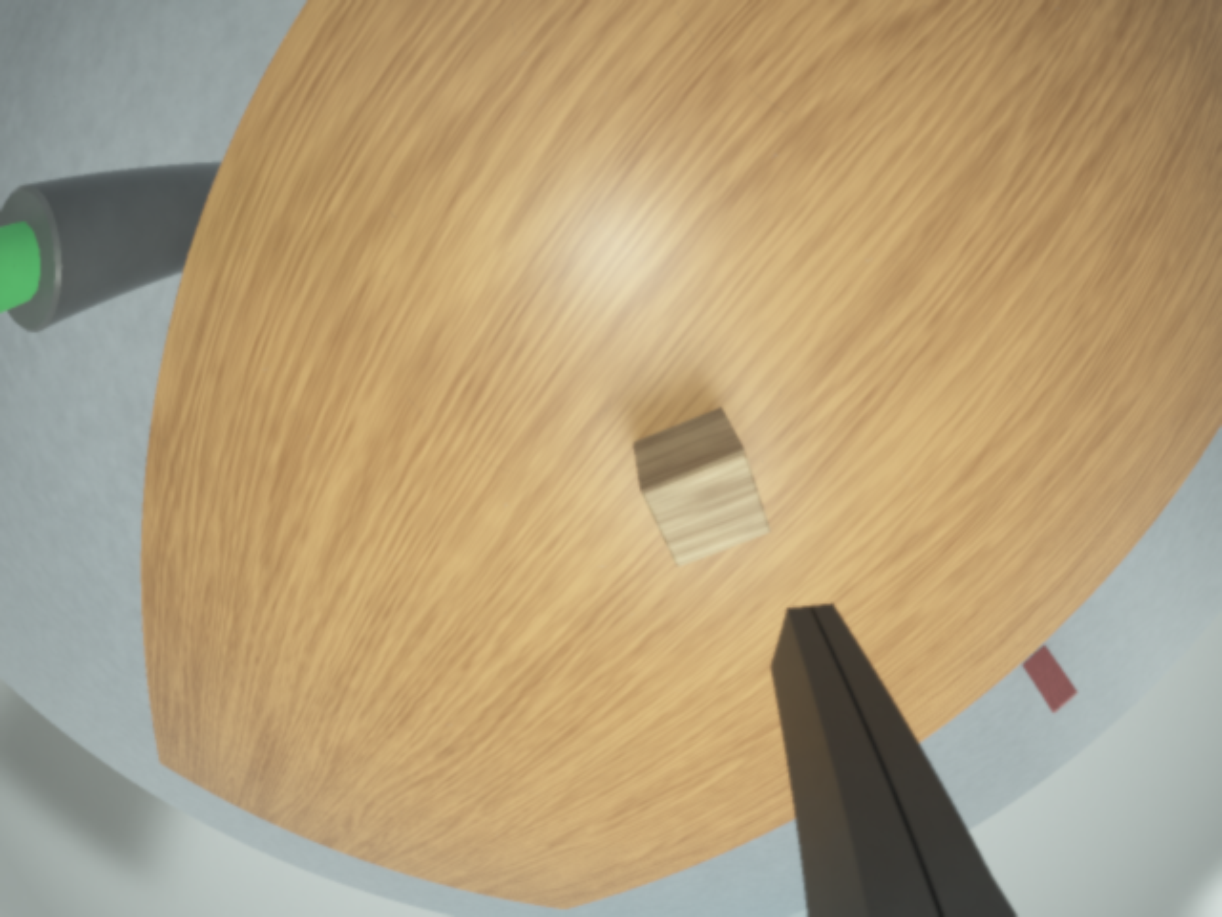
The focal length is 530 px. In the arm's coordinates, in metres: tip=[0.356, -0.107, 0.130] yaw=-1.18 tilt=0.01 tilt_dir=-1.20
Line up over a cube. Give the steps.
Cube: at (699, 488)
Going straight down, the gripper lands at: (675, 352)
Offset right in the picture ≈ 0.005 m
Offset up in the picture ≈ -0.041 m
Picture right, in the arm's axes = (cos(yaw), sin(yaw)) = (cos(-1.18), sin(-1.18)) = (0.381, -0.925)
Picture up, in the arm's axes = (-sin(yaw), cos(yaw)) = (0.925, 0.381)
Move = offset right × picture right + offset up × picture up = 0.005 × (0.381, -0.925) + (-0.041) × (0.925, 0.381) = (-0.036, -0.020) m
Target = tip + move = (0.356, -0.107) + (-0.036, -0.020) = (0.320, -0.127) m
Distance to move = √((-0.036)² + (-0.020)²) = 0.041 m
Lined up already (within 0.02 m)? 0.041 ≥ 0.02, so no
